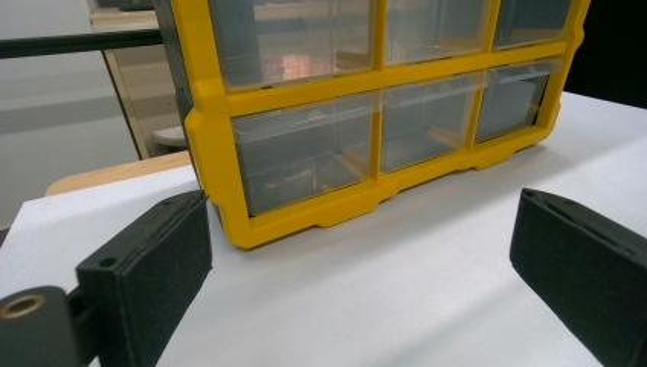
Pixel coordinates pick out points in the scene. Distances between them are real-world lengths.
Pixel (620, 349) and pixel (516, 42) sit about 33 cm from each other.
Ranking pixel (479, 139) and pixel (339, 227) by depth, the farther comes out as pixel (479, 139).
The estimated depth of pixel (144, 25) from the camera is 111 cm.
